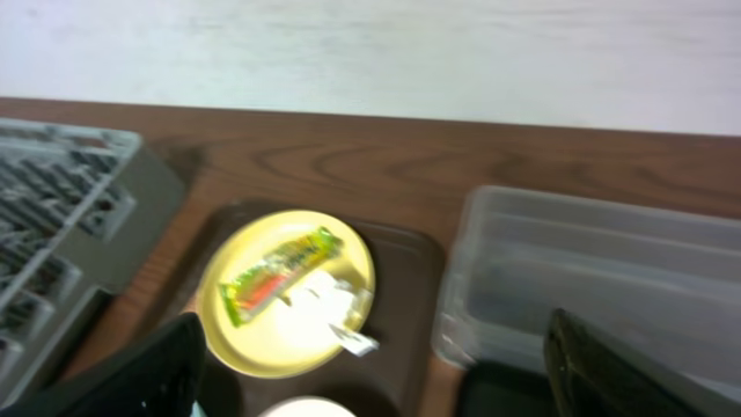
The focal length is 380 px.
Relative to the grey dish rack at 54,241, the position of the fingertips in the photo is lower.
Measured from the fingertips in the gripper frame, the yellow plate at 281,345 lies 3.4 inches left, 8.2 inches down and 8.3 inches forward.
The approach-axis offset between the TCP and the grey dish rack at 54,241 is 9.7 inches.
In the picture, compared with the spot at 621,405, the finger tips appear higher.
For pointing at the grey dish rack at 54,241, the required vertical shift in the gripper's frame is down.
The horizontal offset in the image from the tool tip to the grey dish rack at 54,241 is 12.2 inches left.
